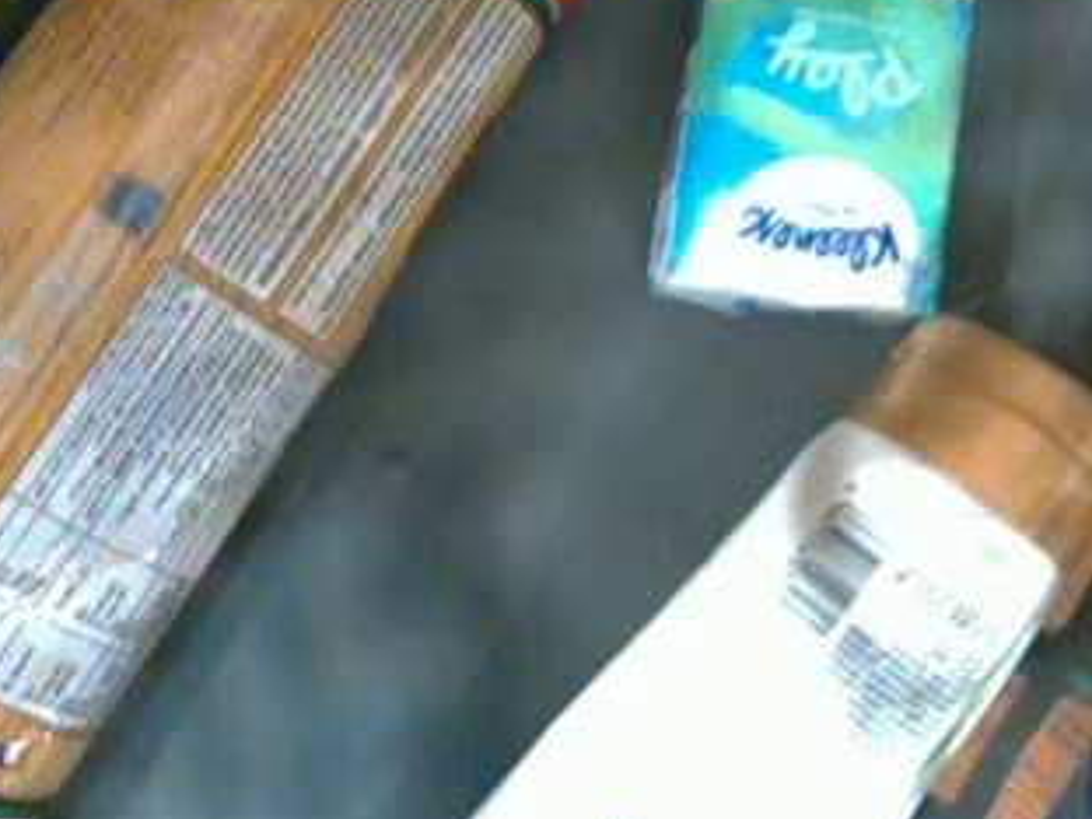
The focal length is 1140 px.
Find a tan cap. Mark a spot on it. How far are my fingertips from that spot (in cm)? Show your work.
Where the fingertips would meet: pixel (529, 758), depth ≈ 9.5 cm
Tan cap: pixel (974, 404), depth ≈ 19.8 cm
Ahead = object depth - fingertip depth = 19.8 - 9.5 = 10.3 cm
Right of the fingertips ≈ 7.7 cm
Down from the fingertips ≈ -2.5 cm
Total distance = √(ahead² + right² + down²) = √(10.3² + 7.7² + (-2.5)²) = 13.1 cm
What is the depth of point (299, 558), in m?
0.249
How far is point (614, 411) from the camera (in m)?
0.244
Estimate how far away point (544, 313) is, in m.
0.246
